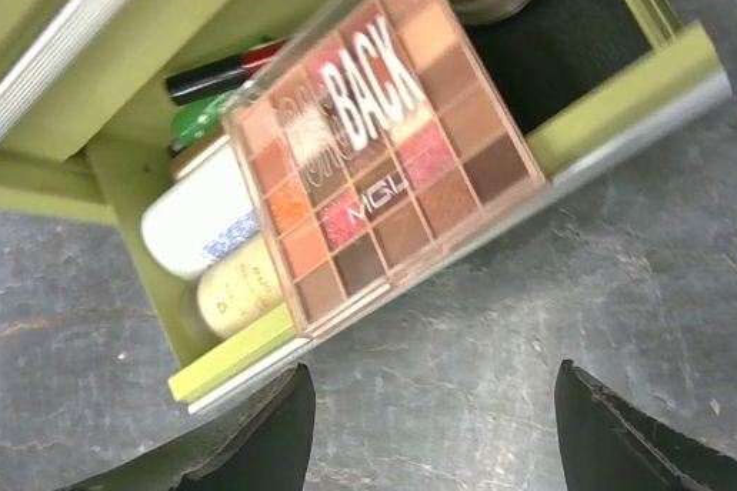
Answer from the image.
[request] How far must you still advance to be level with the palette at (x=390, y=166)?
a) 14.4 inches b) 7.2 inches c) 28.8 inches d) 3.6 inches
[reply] d
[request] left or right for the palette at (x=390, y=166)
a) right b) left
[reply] b
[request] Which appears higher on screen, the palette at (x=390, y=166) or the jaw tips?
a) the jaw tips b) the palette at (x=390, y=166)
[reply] b
